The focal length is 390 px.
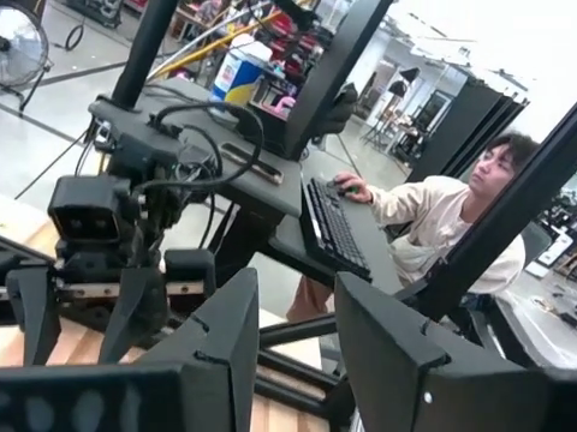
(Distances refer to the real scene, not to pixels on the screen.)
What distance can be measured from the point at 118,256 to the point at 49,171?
223.0cm

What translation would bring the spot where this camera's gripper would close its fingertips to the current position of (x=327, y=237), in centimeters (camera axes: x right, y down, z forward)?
(8.1, 2.7, 76.1)

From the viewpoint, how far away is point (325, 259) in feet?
2.677

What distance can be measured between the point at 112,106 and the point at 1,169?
169.9 centimetres

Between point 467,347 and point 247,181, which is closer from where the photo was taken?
point 467,347

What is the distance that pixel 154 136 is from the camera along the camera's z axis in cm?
35.7

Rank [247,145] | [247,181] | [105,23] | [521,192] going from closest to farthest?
[521,192] → [247,181] → [247,145] → [105,23]

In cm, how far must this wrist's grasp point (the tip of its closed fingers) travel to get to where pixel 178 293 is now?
23.0

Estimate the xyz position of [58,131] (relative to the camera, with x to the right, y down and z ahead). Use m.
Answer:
(-1.540, -0.567, 2.509)

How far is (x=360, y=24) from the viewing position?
2.155 ft

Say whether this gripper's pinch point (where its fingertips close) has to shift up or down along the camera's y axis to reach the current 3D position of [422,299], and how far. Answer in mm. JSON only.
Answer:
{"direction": "down", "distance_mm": 77}

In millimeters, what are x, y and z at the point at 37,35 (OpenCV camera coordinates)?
(-1663, -1201, 2477)

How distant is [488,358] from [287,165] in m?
0.953

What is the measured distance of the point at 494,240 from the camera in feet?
1.329

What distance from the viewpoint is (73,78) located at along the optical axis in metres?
3.372

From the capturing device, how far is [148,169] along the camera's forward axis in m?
0.335

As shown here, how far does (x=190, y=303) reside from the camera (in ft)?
1.064

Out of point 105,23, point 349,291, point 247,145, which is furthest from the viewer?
point 105,23

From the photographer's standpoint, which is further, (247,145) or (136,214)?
(247,145)

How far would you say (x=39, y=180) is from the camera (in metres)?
2.028

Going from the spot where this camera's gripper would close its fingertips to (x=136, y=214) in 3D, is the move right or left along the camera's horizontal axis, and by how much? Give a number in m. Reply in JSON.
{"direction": "left", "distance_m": 0.124}

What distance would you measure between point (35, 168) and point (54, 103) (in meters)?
0.946

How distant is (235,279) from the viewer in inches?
3.74

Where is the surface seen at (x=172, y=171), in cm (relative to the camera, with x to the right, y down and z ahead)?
(-10.7, -4.1, 35.3)

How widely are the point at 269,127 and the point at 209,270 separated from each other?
30.87 inches

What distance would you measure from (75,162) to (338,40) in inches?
84.60
